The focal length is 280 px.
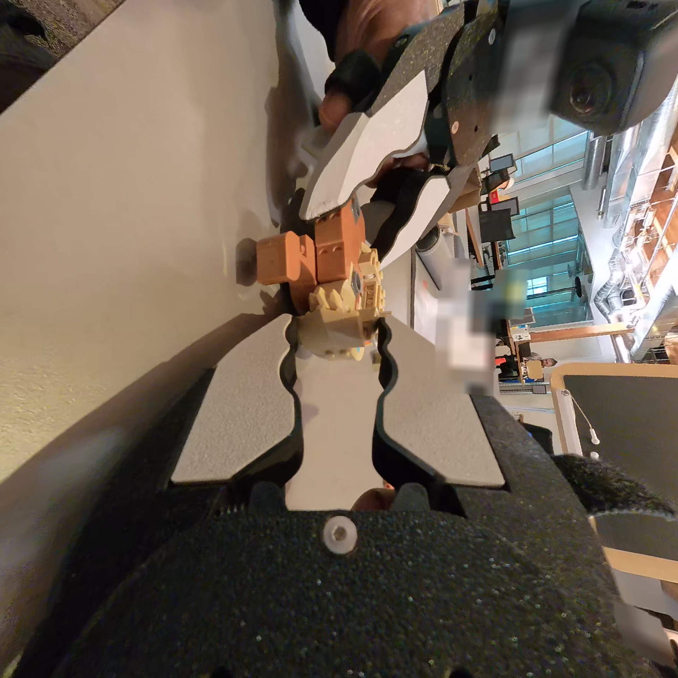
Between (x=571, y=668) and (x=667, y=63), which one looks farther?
(x=667, y=63)

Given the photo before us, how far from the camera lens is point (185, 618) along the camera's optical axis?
0.133 ft

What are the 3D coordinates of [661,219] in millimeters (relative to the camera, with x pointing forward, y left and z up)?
(4636, -5251, 1942)

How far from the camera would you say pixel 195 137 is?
0.427 ft

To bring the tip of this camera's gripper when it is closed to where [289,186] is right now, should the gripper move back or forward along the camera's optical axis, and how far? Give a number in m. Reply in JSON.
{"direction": "forward", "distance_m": 0.039}

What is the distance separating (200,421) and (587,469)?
0.452 ft

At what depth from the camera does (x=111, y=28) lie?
10.6 cm

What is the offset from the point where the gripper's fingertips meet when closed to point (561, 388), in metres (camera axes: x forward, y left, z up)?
(0.407, -0.432, -0.106)

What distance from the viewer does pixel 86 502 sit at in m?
0.08

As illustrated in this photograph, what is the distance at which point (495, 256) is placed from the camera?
14.998ft

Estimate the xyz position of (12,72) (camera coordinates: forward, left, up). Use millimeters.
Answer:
(86, 99, 80)

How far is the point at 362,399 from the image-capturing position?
224 mm

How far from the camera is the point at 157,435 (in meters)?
0.07

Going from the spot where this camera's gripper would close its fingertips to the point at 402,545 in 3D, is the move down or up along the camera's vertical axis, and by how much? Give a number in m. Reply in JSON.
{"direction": "down", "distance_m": 0.045}

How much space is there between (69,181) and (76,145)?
1.4 cm

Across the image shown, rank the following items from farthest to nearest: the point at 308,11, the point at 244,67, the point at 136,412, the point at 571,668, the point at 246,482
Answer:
the point at 308,11 > the point at 244,67 > the point at 136,412 > the point at 246,482 > the point at 571,668

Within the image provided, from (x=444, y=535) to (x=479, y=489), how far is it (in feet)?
0.05

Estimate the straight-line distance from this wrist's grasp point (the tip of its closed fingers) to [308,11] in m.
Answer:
0.23

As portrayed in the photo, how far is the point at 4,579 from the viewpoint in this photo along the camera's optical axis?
2.71 inches

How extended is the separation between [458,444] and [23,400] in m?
0.11

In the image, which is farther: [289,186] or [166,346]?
[289,186]

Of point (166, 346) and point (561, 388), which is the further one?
point (561, 388)

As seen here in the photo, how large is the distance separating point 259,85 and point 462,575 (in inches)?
9.39

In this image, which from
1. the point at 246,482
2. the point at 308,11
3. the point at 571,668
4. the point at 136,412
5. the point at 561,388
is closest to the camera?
the point at 571,668

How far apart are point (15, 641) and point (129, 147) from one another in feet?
0.49

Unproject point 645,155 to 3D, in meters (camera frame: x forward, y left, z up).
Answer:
(4.240, -4.571, 2.739)

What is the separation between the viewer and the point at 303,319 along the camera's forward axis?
5.55 inches
